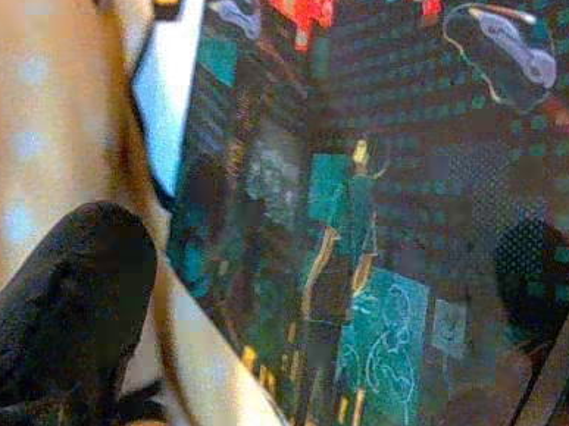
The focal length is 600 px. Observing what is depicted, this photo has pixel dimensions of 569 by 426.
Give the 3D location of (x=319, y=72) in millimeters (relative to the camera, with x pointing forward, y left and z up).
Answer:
(124, -7, 29)

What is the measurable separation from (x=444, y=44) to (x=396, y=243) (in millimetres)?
34

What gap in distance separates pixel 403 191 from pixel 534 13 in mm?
36

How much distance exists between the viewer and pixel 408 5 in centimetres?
9.9

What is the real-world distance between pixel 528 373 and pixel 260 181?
8.4 cm

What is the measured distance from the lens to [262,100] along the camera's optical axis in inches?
5.77

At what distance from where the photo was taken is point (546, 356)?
3.09 inches

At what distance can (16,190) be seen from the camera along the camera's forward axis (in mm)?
189

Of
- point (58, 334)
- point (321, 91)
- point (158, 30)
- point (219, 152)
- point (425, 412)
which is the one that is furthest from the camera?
point (158, 30)

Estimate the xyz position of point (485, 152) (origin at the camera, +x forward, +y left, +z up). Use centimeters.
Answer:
(8.5, -2.9, 0.9)

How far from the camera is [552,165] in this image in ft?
0.249

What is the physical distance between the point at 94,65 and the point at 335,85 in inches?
5.08

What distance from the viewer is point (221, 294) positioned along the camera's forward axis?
171 millimetres

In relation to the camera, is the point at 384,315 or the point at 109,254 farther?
the point at 384,315

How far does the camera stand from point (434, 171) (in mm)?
95

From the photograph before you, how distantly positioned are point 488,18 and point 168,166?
13.7 cm

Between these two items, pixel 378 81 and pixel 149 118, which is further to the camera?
pixel 149 118

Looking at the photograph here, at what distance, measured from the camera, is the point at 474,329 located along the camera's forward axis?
0.291 feet

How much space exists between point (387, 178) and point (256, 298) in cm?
6.0

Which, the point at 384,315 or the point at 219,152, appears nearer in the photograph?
the point at 384,315

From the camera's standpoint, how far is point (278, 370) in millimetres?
144

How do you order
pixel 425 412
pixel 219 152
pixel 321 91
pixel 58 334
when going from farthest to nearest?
pixel 219 152
pixel 321 91
pixel 425 412
pixel 58 334

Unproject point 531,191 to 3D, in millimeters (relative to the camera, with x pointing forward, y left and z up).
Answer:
(79, -33, 3)
